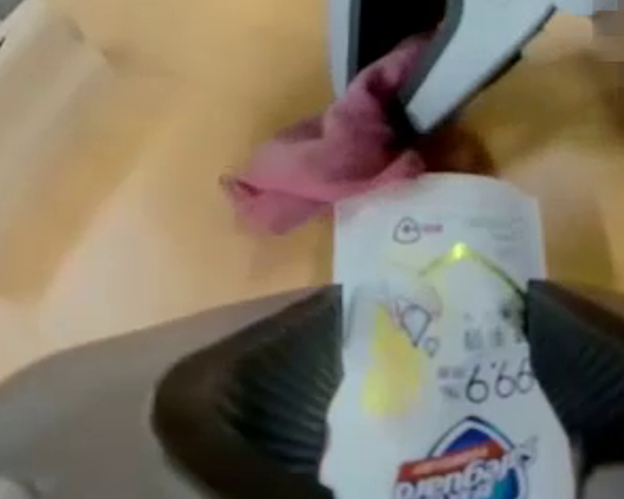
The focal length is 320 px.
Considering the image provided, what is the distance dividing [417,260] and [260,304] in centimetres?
4.5

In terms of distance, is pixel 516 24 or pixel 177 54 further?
pixel 177 54

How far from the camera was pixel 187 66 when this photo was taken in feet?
0.786

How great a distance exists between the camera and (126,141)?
0.770 ft

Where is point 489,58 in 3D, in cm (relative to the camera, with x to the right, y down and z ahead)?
(4.9, -5.3, 6.9)

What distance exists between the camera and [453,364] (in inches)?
3.32

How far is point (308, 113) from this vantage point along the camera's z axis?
0.648 ft

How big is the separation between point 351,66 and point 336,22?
1.9cm

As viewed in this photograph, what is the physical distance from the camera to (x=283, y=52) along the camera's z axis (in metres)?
0.217

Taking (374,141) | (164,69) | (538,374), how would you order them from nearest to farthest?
(538,374) < (374,141) < (164,69)

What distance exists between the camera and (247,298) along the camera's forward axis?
0.182 meters

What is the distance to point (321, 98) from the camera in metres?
0.198

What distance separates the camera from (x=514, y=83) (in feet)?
0.529

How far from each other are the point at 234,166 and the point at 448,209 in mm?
147

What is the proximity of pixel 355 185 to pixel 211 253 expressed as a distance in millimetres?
115

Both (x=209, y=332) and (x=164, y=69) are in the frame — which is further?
(x=164, y=69)

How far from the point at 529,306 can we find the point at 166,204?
8.05 inches

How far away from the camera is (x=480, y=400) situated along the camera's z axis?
82 mm

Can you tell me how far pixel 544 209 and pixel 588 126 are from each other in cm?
7.2

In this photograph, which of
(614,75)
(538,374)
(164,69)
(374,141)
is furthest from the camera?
(164,69)

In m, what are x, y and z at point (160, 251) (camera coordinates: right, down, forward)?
(-0.091, 0.005, 0.204)

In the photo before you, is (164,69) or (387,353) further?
(164,69)

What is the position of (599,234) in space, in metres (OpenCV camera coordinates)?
(0.151, 0.004, 0.132)
